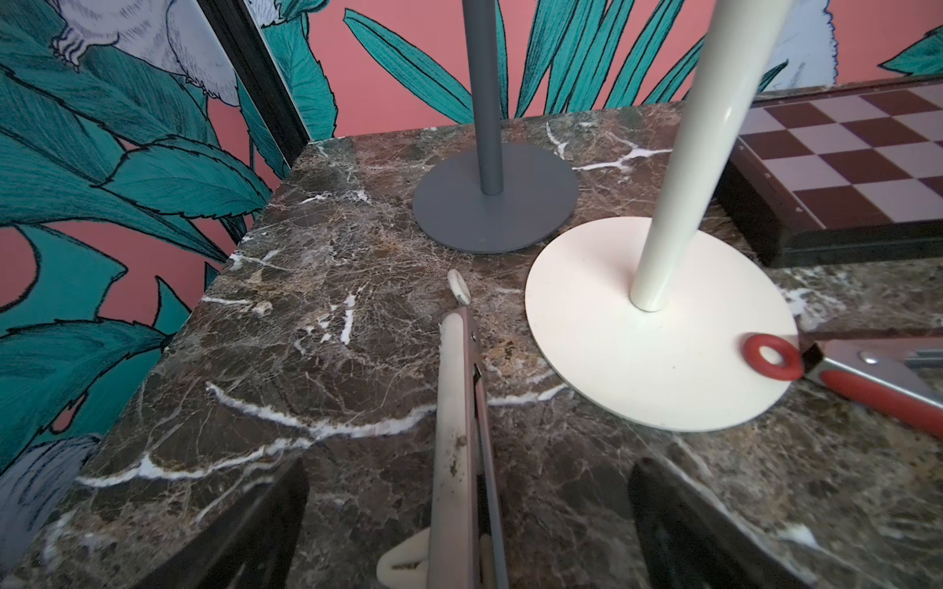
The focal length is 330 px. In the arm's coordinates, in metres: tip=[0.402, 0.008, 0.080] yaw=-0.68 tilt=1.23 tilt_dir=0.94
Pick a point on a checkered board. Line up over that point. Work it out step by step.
Checkered board: at (836, 156)
Spot straight below the gripper: (476, 502)
Error right in the image ≈ 0.236 m
Error up in the image ≈ 0.171 m
Image right, in the arm's axes = (cos(yaw), sin(yaw)) = (cos(-0.68), sin(-0.68)) = (0.778, -0.629)
Image up, in the arm's axes = (-sin(yaw), cos(yaw)) = (0.629, 0.778)
Move = error right * image right + error up * image up = 0.236 * (0.778, -0.629) + 0.171 * (0.629, 0.778) = (0.291, -0.015) m
New position = tip + move = (0.402, 0.008) + (0.291, -0.015) = (0.693, -0.007) m
Length of the move = sqrt(0.291^2 + (-0.015)^2) = 0.291 m
Lined up already (within 0.02 m)? 0.291 >= 0.02, so no
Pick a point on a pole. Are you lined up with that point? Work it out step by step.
Pole: at (744, 29)
Spot straight below the gripper: (476, 502)
Error right in the image ≈ 0.094 m
Error up in the image ≈ 0.089 m
Image right, in the arm's axes = (cos(yaw), sin(yaw)) = (cos(-0.68), sin(-0.68)) = (0.778, -0.629)
Image up, in the arm's axes = (-sin(yaw), cos(yaw)) = (0.629, 0.778)
Move = error right * image right + error up * image up = 0.094 * (0.778, -0.629) + 0.089 * (0.629, 0.778) = (0.129, 0.010) m
New position = tip + move = (0.402, 0.008) + (0.129, 0.010) = (0.531, 0.018) m
Length of the move = sqrt(0.129^2 + 0.010^2) = 0.129 m
Lined up (within 0.02 m)? 0.129 >= 0.02, so no
